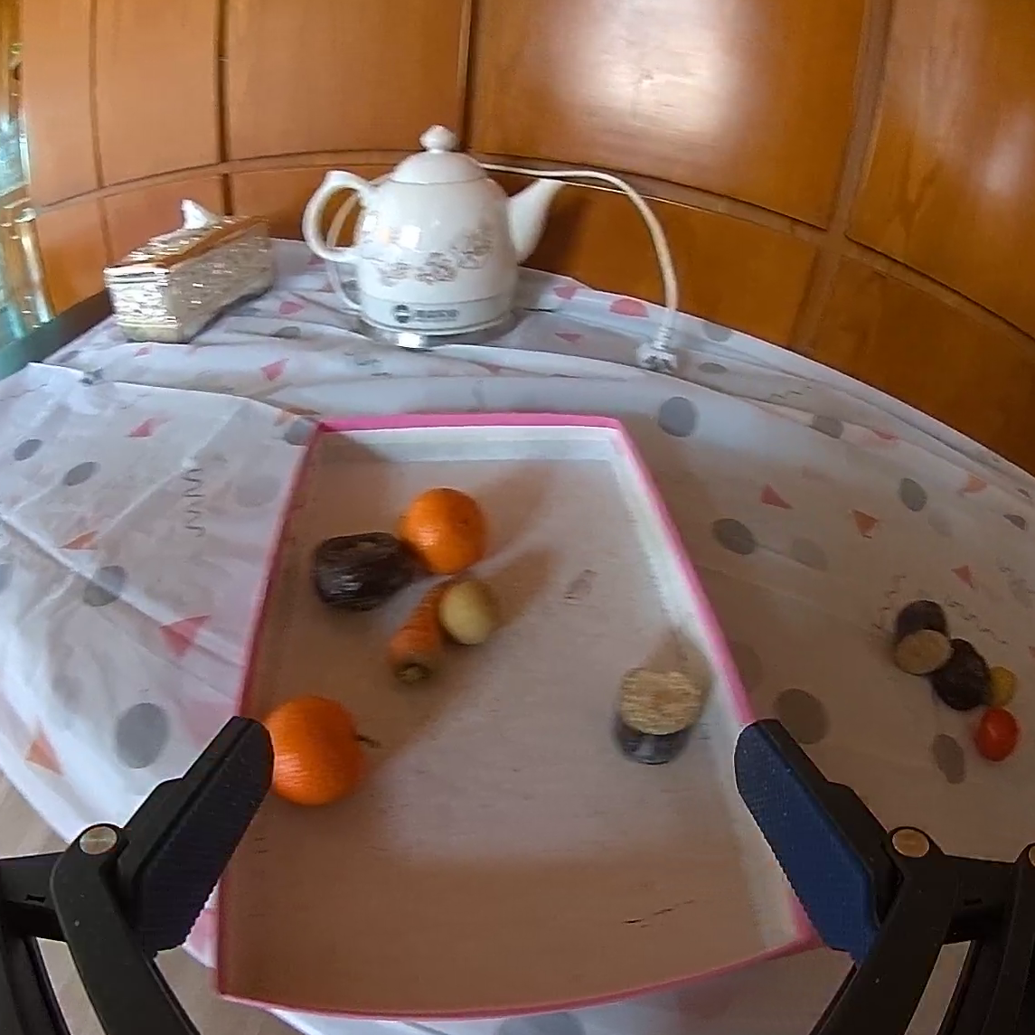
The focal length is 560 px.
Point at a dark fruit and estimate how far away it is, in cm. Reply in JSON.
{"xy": [353, 569], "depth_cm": 23.0}
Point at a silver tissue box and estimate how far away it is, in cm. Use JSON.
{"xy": [173, 284], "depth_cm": 43.5}
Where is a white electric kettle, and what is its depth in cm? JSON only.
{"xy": [439, 248], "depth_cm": 40.1}
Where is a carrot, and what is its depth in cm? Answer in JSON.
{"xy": [414, 652], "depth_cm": 21.4}
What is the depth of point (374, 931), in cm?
15.3
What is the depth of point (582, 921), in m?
0.161
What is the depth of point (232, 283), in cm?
50.9
